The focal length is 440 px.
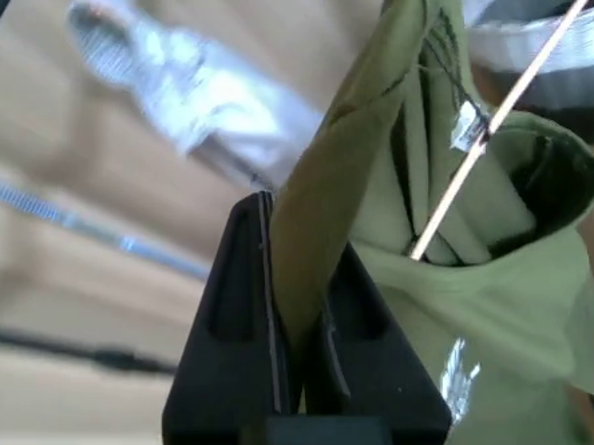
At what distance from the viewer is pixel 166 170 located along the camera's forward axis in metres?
0.764

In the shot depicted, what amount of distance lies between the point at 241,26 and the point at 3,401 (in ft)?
2.474

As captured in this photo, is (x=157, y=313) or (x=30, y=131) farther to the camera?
(x=157, y=313)

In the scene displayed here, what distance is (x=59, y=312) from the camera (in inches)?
27.19

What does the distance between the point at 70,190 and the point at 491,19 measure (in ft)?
2.909

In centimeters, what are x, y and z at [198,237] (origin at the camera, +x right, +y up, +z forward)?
(-20.4, -3.0, 88.0)

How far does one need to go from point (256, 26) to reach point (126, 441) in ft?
2.972

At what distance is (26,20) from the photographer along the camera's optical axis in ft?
1.651

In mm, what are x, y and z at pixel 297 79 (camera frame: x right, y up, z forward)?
(-1, 279, 851)

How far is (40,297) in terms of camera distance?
2.158ft

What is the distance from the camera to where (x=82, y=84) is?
1.953 ft

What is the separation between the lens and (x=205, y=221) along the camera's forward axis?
0.881 m

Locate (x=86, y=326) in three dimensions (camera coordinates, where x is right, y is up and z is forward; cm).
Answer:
(-37.9, -18.8, 73.9)

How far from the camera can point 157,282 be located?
82.8 cm

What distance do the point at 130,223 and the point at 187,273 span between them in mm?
183

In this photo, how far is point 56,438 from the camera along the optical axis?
78.6 centimetres

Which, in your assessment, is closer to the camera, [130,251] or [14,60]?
[14,60]

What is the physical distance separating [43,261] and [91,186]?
0.141 metres

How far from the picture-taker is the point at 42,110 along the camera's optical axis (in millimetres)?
565

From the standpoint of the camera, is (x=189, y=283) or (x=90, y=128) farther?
(x=189, y=283)

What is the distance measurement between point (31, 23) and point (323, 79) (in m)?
0.557
